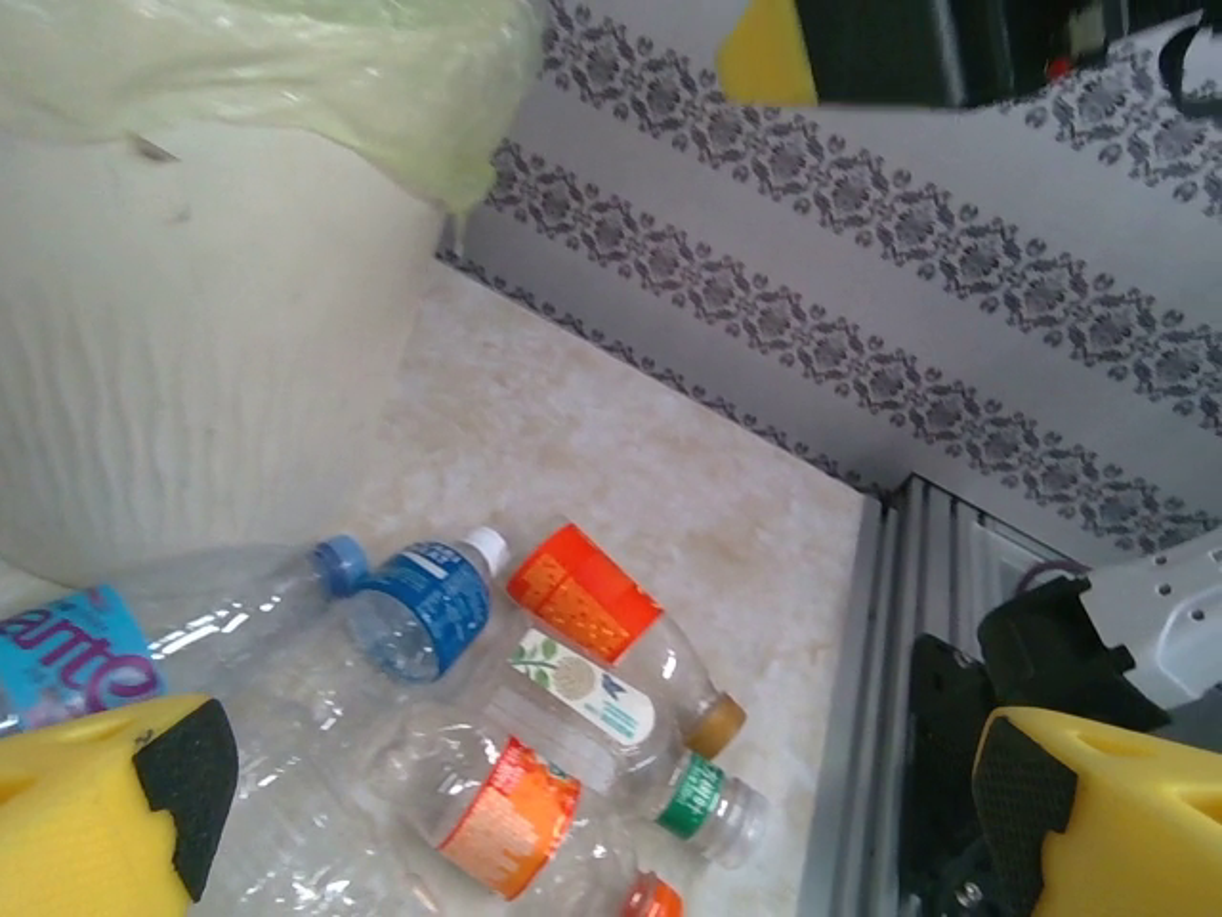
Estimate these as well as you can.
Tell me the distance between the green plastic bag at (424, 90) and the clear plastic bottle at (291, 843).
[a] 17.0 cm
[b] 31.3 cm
[b]
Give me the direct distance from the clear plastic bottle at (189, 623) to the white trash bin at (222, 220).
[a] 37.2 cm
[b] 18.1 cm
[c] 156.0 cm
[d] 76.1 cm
[b]
